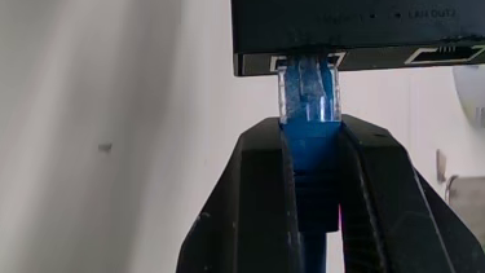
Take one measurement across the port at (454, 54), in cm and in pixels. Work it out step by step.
Actual size ≈ 1.4 cm
Opposite edges: (410, 56), (481, 53)
Size in pixels = √((481 − 410)² + (56 − 53)²) = 71 px
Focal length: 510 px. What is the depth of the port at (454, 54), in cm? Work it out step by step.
Distance from the camera = focal length × actual size / size in pixels = 510 × 1.4 / 71 = 10.1 cm
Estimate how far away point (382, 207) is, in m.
0.067
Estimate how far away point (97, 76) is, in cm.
15.3
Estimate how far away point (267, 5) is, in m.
0.093
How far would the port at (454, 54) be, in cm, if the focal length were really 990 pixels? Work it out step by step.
Distance from the camera = focal length × actual size / size in pixels = 990 × 1.4 / 71 = 19.5 cm
